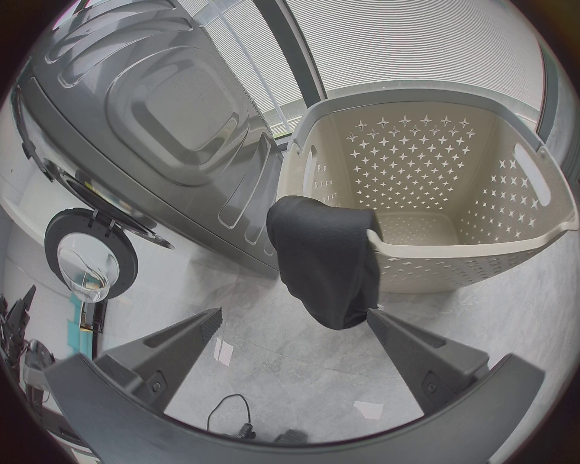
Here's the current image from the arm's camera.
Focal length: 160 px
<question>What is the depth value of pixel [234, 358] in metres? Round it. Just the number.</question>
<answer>0.42</answer>
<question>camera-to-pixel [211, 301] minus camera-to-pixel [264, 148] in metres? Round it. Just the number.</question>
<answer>0.17</answer>
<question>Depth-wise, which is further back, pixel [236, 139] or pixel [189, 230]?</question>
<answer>pixel [236, 139]</answer>
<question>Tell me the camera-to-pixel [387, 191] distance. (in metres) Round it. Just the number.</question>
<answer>0.36</answer>
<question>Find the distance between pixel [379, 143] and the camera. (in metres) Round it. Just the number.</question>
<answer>0.26</answer>
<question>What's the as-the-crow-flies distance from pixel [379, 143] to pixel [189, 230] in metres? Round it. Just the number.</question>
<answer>0.38</answer>
